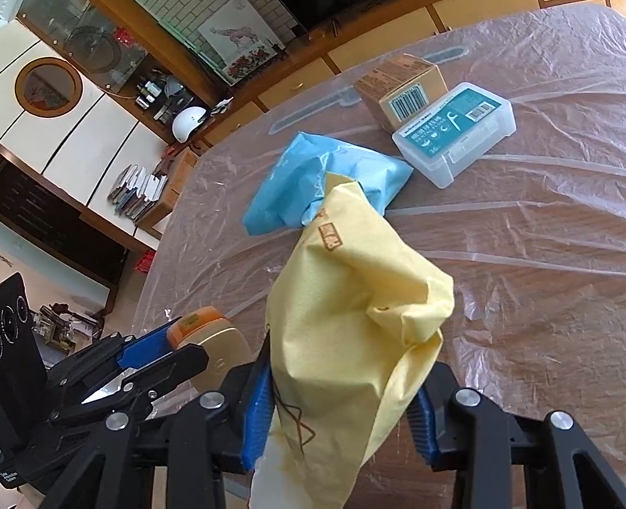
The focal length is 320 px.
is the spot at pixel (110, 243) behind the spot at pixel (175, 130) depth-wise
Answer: yes
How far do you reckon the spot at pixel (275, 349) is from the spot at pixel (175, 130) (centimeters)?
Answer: about 218 cm
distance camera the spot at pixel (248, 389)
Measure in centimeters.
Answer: about 8 cm
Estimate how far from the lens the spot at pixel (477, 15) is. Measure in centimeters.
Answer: about 108 cm
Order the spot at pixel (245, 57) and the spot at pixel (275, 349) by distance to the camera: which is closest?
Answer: the spot at pixel (275, 349)
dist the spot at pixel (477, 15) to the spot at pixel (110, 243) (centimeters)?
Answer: about 354 cm
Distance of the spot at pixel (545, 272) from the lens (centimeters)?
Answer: about 14 cm
